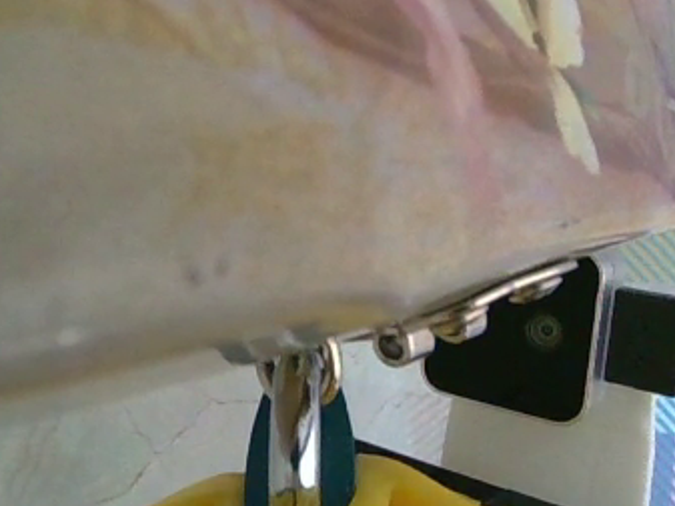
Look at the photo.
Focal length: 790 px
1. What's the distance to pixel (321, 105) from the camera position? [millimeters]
59 mm
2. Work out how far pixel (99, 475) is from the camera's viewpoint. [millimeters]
235 mm
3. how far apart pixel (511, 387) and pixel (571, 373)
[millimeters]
16 mm
